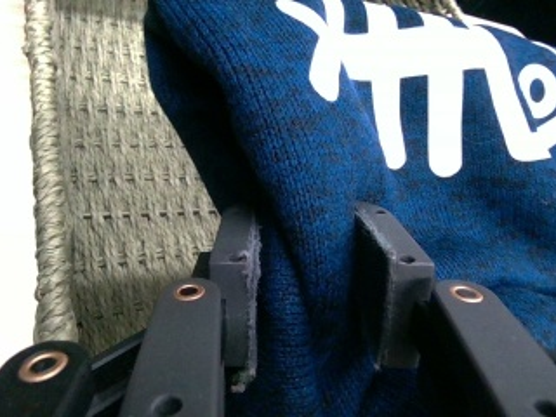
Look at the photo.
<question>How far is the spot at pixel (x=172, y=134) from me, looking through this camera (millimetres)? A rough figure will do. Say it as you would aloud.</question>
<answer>Two hundred sixty-one millimetres</answer>
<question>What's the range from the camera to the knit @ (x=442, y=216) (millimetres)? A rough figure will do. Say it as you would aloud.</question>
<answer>One hundred thirty-eight millimetres</answer>
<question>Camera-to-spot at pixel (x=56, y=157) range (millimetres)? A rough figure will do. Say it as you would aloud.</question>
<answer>One hundred millimetres</answer>
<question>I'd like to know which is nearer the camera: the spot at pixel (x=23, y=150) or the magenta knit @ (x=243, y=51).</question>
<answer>Can't see any magenta knit</answer>
